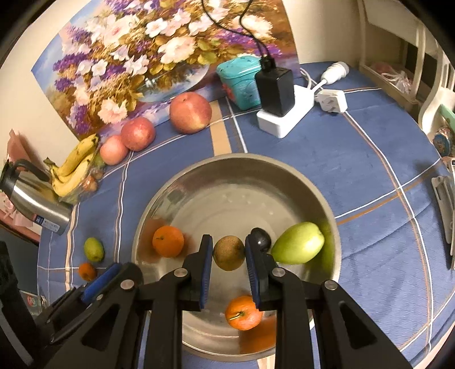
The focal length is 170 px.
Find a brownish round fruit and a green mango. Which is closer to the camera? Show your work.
Brownish round fruit: at (229, 253), depth ≈ 11.6 cm
Green mango: at (297, 243), depth ≈ 14.1 cm
Depths: 11.6 < 14.1
Answer: brownish round fruit
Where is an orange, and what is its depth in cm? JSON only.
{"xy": [168, 241], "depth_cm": 18.7}
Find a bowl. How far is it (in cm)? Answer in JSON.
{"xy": [236, 170], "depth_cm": 21.6}
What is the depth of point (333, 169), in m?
0.195
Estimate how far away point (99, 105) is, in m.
0.286
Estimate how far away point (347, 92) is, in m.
0.251
